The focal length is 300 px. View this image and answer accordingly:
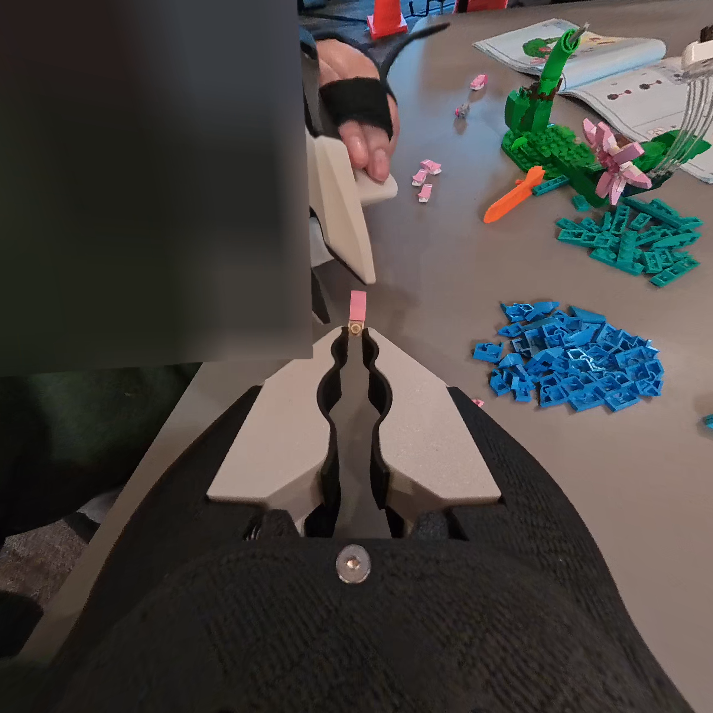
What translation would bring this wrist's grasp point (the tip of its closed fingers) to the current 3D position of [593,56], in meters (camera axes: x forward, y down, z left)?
(0.187, -0.328, -0.271)

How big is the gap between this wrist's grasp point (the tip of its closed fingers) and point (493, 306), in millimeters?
116

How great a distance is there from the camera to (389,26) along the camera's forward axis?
2368 mm

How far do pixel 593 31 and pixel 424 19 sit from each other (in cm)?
27.2

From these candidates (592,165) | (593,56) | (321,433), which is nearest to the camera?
(321,433)

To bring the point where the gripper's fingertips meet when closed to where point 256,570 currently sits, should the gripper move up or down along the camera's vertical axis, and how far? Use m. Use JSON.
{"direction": "down", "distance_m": 0.049}

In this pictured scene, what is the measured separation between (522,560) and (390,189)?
16.6 cm

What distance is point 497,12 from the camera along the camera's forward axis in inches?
19.07

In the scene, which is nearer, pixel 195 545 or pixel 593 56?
pixel 195 545

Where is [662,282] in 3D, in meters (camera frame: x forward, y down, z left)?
(0.197, -0.048, -0.201)

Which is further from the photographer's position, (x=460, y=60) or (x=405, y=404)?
(x=460, y=60)

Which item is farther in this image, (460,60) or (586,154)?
(460,60)

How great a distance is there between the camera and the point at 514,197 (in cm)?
24.7

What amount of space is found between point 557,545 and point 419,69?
57.1 centimetres

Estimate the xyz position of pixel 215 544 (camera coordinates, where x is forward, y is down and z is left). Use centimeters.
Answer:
(5.6, 3.5, 2.7)

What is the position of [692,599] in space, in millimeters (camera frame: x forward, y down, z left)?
(126, 102, -141)

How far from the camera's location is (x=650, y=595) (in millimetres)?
128

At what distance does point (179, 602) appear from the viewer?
0.150 ft

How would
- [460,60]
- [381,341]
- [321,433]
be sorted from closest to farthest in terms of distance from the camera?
[321,433] < [381,341] < [460,60]

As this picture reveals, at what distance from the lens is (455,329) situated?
8.16 inches

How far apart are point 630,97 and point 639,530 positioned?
0.406 m

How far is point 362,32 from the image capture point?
8.272ft

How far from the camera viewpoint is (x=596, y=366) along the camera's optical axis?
0.176m

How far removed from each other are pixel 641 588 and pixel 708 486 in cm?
6.1

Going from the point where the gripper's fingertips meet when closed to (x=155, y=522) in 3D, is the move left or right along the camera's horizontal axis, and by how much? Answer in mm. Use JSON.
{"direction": "left", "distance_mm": 40}

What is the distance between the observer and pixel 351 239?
0.440 ft

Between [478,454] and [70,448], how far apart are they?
0.815 ft
